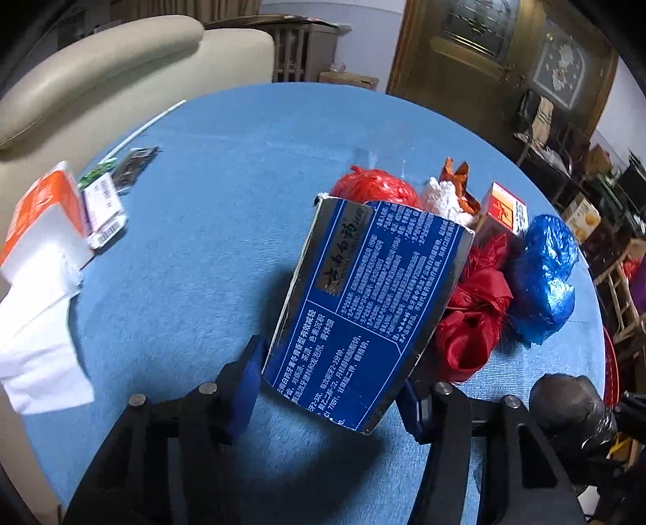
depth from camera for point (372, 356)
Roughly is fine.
Its depth is about 8 centimetres.

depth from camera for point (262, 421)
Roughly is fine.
Its depth is about 10 centimetres.

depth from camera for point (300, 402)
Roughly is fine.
Its depth is about 9 centimetres.

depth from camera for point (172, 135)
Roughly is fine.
Its depth is about 26 centimetres.

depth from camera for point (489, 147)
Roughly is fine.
Its depth is about 38 centimetres.

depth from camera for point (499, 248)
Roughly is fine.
Its depth is about 14 centimetres.

